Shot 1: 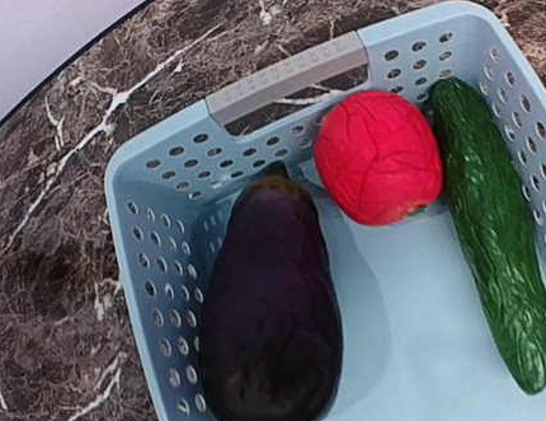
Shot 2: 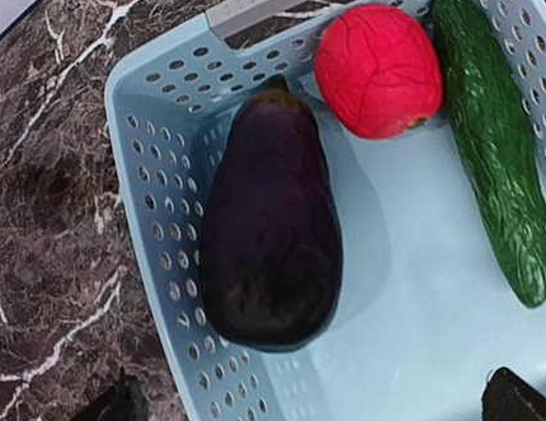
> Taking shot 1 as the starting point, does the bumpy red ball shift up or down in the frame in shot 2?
Up.
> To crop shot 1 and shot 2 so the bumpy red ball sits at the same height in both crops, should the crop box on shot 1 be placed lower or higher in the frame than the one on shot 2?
Lower.
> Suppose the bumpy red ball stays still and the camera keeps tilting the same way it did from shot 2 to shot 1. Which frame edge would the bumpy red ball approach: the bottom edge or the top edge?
The bottom edge.
